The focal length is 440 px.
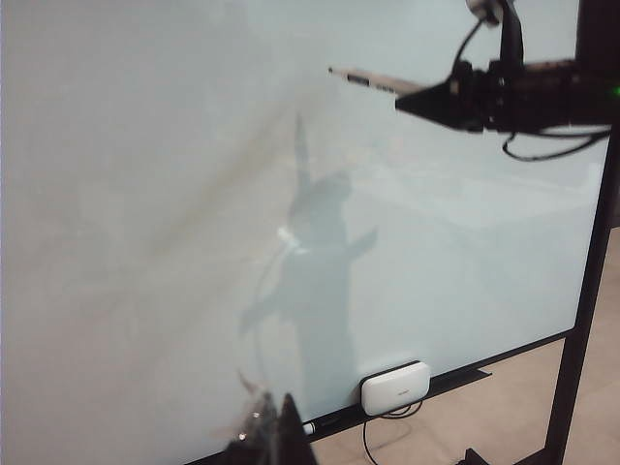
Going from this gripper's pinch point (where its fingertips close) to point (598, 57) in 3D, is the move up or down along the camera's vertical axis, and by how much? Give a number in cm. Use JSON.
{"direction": "up", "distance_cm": 17.1}

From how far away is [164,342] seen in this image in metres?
0.553

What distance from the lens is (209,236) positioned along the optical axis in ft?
1.769

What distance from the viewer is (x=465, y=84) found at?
36.9 cm

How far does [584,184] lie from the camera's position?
32.72 inches

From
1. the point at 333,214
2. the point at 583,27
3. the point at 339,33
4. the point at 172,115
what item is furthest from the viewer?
the point at 333,214

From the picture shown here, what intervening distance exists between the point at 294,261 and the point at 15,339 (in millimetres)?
328

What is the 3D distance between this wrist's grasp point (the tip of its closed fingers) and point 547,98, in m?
0.359

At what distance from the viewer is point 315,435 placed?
0.675m

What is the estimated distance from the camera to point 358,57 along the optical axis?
0.557 meters

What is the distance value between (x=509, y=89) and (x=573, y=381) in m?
0.885

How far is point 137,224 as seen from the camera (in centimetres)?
49.8

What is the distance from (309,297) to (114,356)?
0.846ft

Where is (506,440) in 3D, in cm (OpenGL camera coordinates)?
(65.1, -71.7, -153.4)

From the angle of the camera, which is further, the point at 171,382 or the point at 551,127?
the point at 171,382

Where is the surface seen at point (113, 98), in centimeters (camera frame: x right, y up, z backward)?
(-20.9, 13.9, -45.3)

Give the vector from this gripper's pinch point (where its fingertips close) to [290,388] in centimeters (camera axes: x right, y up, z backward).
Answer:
(-3.3, -19.5, -56.5)

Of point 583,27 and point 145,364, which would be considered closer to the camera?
point 583,27

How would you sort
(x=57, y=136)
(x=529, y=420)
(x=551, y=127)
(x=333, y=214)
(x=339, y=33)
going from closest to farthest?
(x=551, y=127) → (x=57, y=136) → (x=339, y=33) → (x=333, y=214) → (x=529, y=420)

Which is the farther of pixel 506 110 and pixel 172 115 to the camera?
pixel 172 115

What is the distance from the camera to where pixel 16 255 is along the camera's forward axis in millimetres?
455

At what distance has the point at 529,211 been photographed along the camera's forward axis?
2.574 ft

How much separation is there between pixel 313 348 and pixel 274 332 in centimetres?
7.3

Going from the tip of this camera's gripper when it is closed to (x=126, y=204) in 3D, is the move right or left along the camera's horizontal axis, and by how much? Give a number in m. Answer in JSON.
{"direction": "left", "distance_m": 0.203}

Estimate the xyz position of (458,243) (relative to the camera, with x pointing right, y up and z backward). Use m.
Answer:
(0.233, -0.017, -0.730)

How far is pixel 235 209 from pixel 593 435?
1.634m

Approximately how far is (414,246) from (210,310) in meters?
0.323
